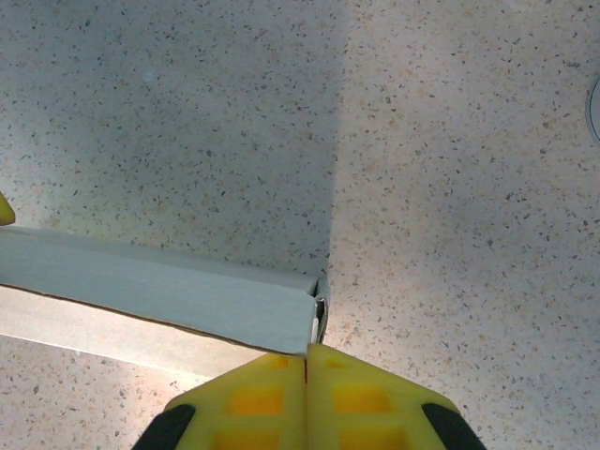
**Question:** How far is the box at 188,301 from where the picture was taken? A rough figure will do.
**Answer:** about 4 inches

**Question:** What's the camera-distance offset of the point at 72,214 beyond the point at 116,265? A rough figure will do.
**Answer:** about 5 inches

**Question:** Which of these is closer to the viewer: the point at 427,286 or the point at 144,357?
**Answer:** the point at 144,357

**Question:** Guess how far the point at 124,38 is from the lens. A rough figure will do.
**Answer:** about 10 inches

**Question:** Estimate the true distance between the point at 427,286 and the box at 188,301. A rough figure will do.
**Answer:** about 7 inches

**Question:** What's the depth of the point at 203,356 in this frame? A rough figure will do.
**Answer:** about 4 inches

